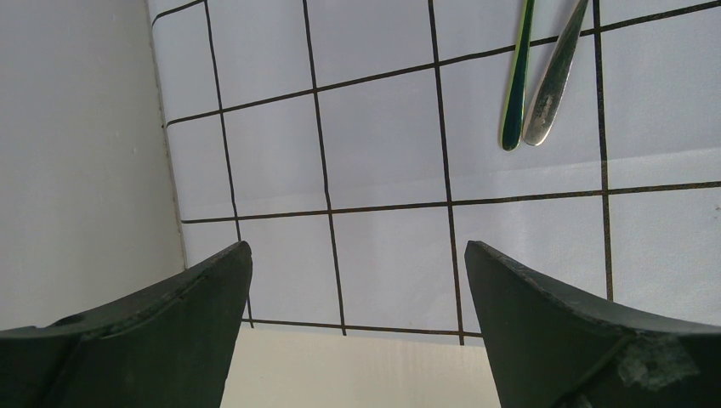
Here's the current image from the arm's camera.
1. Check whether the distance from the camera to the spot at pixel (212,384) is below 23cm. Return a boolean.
True
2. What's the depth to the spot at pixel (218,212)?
29.4cm.
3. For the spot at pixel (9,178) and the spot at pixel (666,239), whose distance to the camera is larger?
The spot at pixel (9,178).
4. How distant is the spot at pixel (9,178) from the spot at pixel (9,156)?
1.4cm.
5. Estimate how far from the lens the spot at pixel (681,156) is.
17.8cm.
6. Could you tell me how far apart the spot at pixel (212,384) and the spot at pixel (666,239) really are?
21.7cm.
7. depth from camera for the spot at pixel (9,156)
24.6cm.
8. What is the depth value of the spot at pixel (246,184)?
28.0cm.
